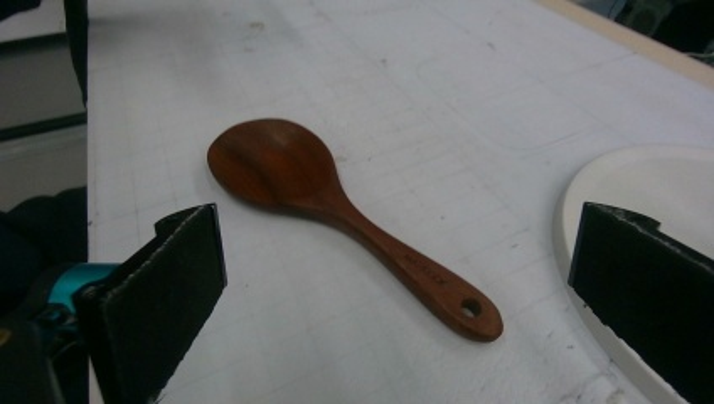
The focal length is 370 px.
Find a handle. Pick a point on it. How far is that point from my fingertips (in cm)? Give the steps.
Where the fingertips would meet: at (385, 223), depth ≈ 11.2 cm
Handle: at (450, 297), depth ≈ 17.8 cm
Forward = object depth − fingertip depth = 17.8 − 11.2 = 6.6 cm
Right of the fingertips ≈ 3.7 cm
Down from the fingertips ≈ 4.0 cm
Distance = √(forward² + right² + down²) = √(6.6² + 3.7² + 4.0²) = 8.6 cm
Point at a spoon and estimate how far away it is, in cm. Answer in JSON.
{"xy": [271, 162], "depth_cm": 23.9}
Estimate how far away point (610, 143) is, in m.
0.273
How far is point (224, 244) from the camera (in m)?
0.212
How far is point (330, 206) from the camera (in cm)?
21.6
